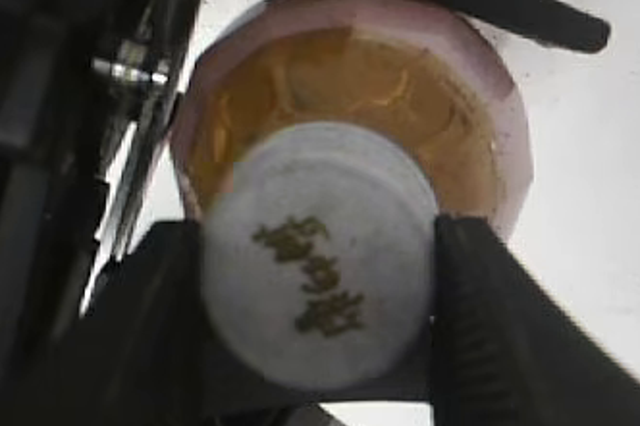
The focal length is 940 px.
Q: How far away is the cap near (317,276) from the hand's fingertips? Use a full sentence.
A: Measured at the fingertips, my distance to the cap near (317,276) is 0.6 in.
